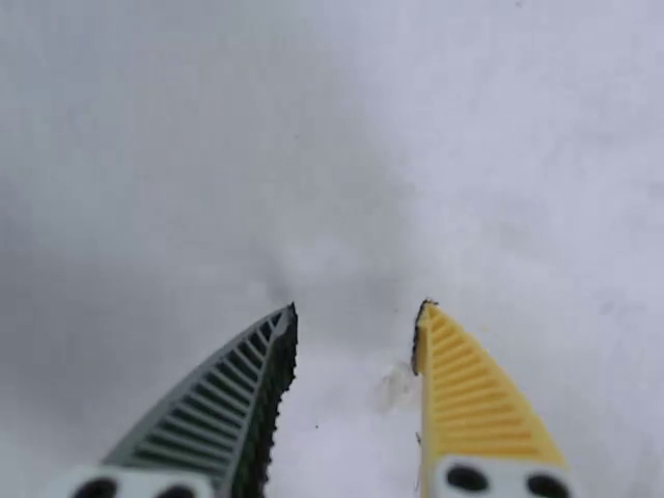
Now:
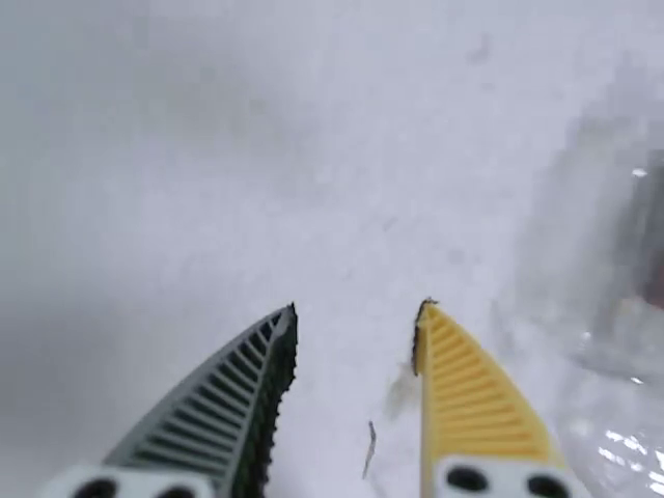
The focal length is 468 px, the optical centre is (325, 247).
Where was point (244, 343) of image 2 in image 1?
on the gripper
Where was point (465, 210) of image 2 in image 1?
out of view
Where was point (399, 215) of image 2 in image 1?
[617, 293]
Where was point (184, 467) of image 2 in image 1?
on the gripper
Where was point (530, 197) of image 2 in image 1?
out of view
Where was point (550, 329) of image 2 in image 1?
out of view
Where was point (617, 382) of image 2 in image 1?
out of view
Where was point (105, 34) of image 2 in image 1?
out of view
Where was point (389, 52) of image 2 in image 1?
out of view
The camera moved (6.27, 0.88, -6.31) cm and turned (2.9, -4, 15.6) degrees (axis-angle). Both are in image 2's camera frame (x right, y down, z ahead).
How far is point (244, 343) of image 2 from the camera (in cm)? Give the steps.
Match in image 1: it moves with the camera, so can't triangulate
Estimated depth: about 11.0 cm
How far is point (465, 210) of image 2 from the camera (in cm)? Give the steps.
Match in image 1: out of view, so can't triangulate
Estimated depth: about 18.9 cm
